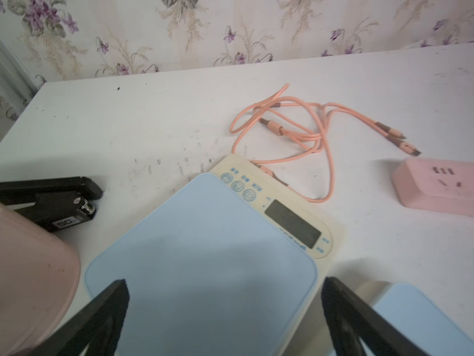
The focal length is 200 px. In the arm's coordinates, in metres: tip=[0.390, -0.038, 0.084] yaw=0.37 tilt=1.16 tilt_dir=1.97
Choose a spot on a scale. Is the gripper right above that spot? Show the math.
Scale: at (201, 262)
Where the gripper would land: (231, 304)
Offset right in the picture ≈ -0.020 m
Offset up in the picture ≈ 0.025 m
Picture right, in the arm's axes = (cos(yaw), sin(yaw)) = (cos(0.37), sin(0.37)) = (0.932, 0.362)
Picture up, in the arm's axes = (-sin(yaw), cos(yaw)) = (-0.362, 0.932)
Move = offset right × picture right + offset up × picture up = -0.020 × (0.932, 0.362) + 0.025 × (-0.362, 0.932) = (-0.028, 0.016) m
Goal = tip + move = (0.390, -0.038) + (-0.028, 0.016) = (0.362, -0.022) m
Length of the move = √((-0.028)² + 0.016²) = 0.032 m
Lined up (within 0.02 m)? 0.032 ≥ 0.02, so no
